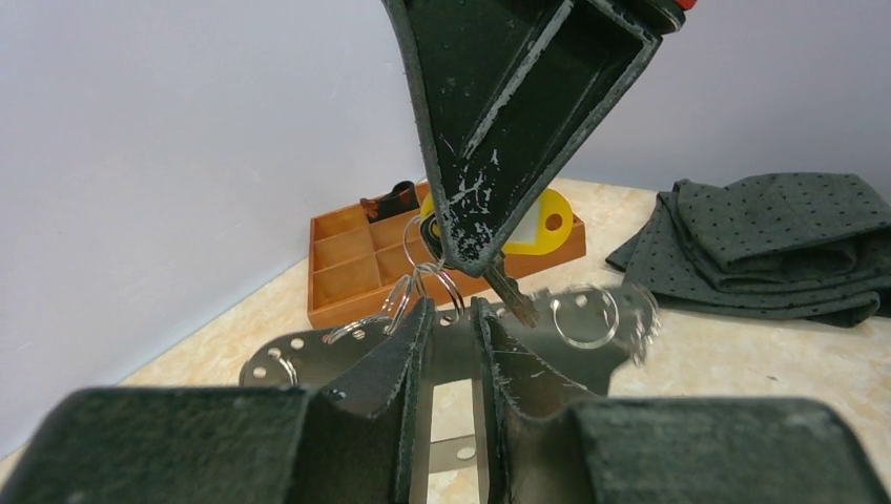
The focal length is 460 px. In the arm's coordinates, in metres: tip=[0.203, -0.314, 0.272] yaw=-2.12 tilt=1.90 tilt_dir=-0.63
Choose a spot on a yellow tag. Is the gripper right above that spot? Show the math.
Yellow tag: pixel (550, 223)
Going straight down, the gripper lands at: (452, 311)
Offset right in the image ≈ 0.036 m
Offset up in the image ≈ 0.010 m
Image right, in the arm's axes = (cos(yaw), sin(yaw)) = (cos(-2.12), sin(-2.12)) = (-0.522, -0.853)
Image up, in the arm's axes = (-sin(yaw), cos(yaw)) = (0.853, -0.522)
Move = offset right · image right + offset up · image up = 0.036 · (-0.522, -0.853) + 0.010 · (0.853, -0.522) = (-0.010, -0.036) m
Goal = tip + move = (0.203, -0.314) + (-0.010, -0.036) = (0.193, -0.350) m
Distance to move = √((-0.010)² + (-0.036)²) = 0.037 m
Lined up (within 0.02 m)? 0.037 ≥ 0.02, so no
